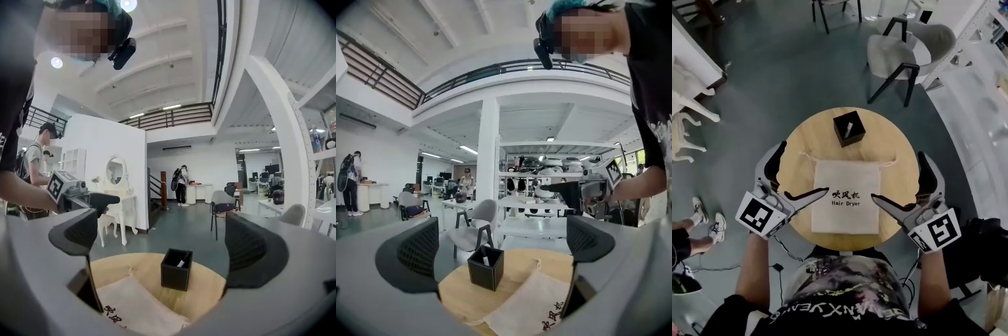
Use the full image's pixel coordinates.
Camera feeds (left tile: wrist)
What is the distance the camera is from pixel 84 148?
7.590 feet

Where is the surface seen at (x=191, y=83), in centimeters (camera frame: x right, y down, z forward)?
(137.0, -456.8, 441.0)

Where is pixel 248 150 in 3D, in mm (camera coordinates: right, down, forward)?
(4207, -866, 4466)

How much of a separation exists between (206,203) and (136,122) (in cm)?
434.3

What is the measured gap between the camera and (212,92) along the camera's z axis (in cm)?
458.1

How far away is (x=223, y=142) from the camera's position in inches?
156.39

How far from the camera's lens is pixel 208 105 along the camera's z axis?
3192mm

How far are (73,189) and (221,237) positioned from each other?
2.088 meters

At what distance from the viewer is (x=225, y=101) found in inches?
67.52

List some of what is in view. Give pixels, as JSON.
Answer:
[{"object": "bag", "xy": [136, 302]}]

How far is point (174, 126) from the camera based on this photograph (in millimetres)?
3403

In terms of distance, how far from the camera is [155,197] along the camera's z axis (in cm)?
443.4

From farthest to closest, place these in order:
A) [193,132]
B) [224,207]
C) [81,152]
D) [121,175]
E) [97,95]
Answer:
[97,95]
[193,132]
[81,152]
[121,175]
[224,207]

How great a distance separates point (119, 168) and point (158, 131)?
2130 mm

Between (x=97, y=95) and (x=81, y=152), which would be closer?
(x=81, y=152)

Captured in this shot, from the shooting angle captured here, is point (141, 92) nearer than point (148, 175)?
No

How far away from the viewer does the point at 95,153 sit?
215.6cm

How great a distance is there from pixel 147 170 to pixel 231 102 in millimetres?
2116
